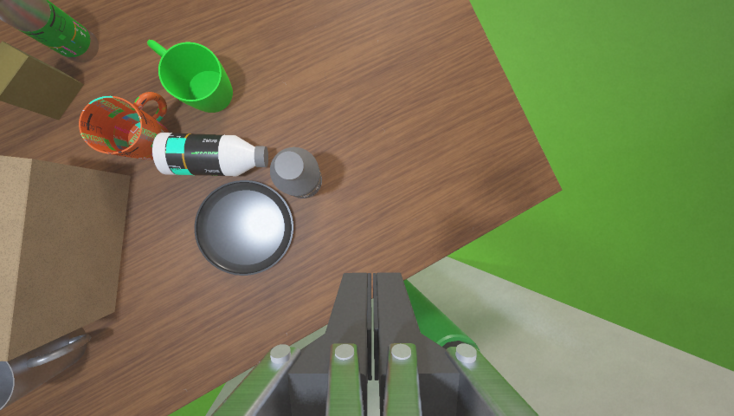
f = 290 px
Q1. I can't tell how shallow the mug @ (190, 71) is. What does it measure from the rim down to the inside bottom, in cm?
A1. about 6.2 cm

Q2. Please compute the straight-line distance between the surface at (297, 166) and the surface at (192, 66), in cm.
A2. about 26.1 cm

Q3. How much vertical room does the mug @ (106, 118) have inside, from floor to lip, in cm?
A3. about 7.4 cm

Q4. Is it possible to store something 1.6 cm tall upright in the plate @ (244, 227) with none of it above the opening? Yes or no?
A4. no

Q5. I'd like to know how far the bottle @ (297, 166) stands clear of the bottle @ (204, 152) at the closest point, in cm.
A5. about 2.2 cm

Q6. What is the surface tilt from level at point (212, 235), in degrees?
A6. about 0°

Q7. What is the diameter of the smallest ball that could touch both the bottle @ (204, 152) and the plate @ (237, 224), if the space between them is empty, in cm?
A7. about 0.9 cm

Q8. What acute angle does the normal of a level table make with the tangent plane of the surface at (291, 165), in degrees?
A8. about 90°

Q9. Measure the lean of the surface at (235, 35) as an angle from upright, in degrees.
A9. about 90°

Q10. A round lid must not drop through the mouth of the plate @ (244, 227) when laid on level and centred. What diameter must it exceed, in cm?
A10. about 13.7 cm

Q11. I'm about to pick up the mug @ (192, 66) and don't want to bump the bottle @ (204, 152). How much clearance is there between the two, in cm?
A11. about 3.5 cm

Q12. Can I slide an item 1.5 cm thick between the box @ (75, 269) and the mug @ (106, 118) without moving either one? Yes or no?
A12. yes

